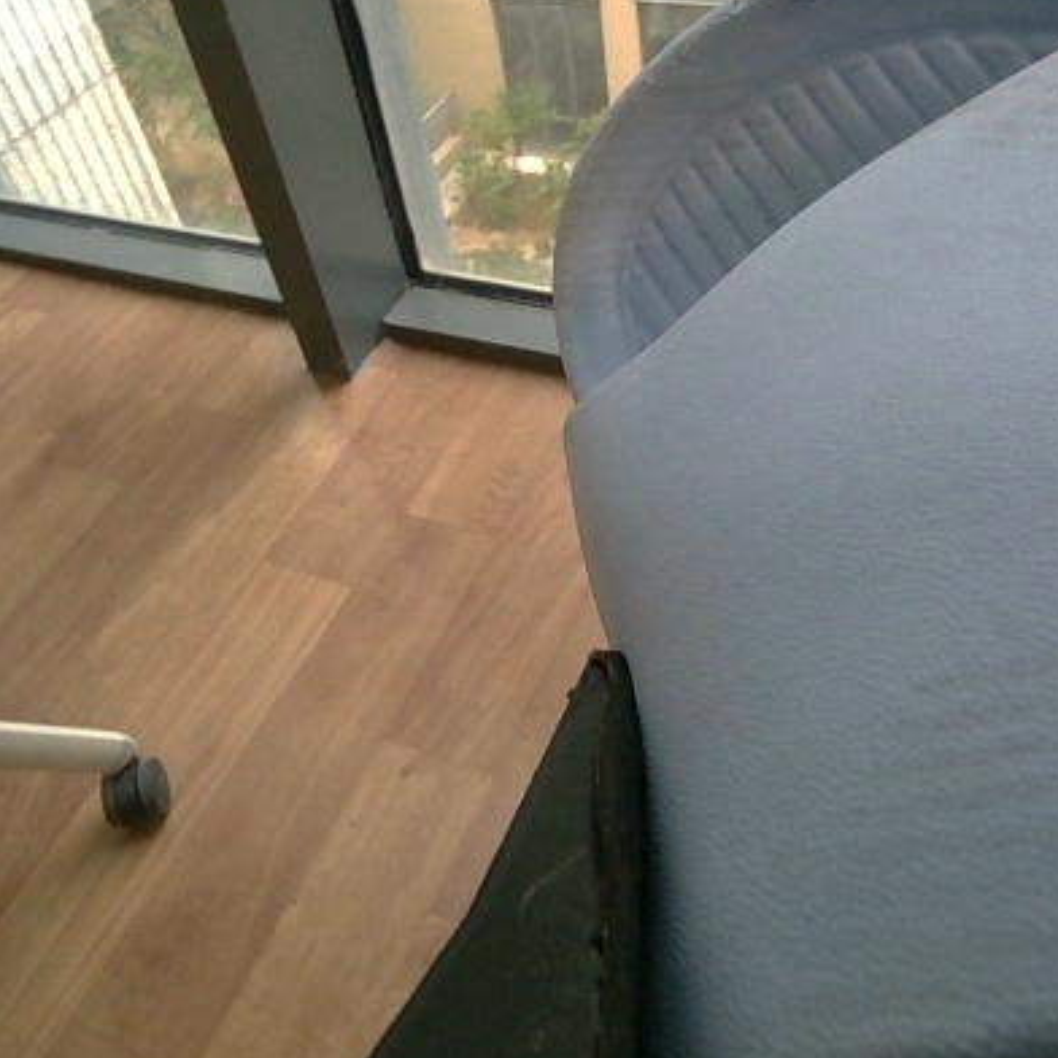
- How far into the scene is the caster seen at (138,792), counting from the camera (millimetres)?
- I'd say 844 mm.
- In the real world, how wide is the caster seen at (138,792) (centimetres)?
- I'd say 5.3 cm.
